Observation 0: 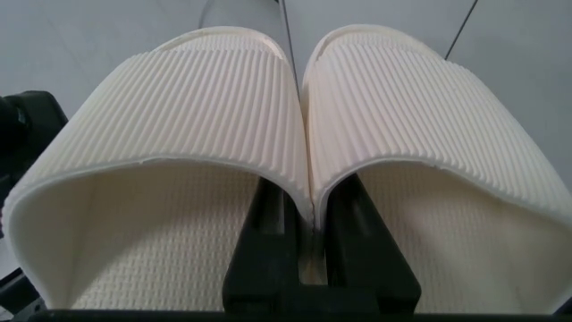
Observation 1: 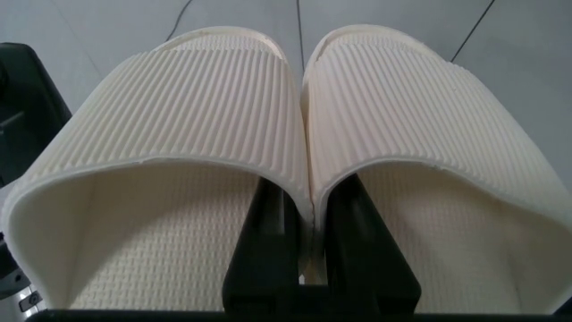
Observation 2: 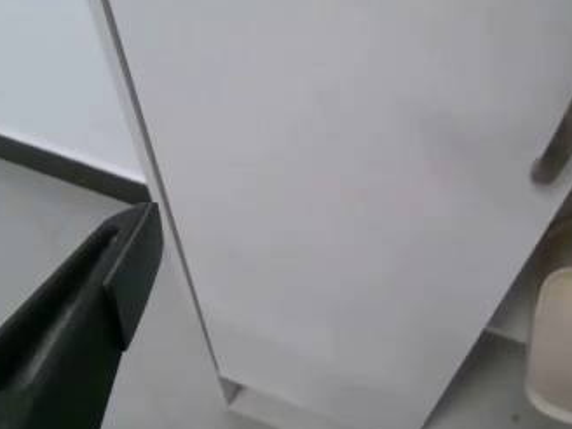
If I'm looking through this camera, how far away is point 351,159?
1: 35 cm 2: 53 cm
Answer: 1
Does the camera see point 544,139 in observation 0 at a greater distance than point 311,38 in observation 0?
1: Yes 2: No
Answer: 2
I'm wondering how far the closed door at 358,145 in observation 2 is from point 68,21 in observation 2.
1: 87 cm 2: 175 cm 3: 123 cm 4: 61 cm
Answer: 4
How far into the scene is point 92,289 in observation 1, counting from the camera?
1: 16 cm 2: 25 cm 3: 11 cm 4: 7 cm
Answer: 3
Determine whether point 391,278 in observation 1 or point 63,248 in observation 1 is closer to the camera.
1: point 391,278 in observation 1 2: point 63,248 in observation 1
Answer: 1
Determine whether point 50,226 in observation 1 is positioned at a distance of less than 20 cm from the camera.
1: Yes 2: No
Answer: 1
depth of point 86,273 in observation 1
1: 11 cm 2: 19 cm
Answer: 1
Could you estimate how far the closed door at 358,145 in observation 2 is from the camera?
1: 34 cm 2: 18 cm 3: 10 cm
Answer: 1
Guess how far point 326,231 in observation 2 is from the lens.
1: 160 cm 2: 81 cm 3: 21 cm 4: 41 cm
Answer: 4
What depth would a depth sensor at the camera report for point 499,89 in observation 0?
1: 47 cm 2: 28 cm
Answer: 2
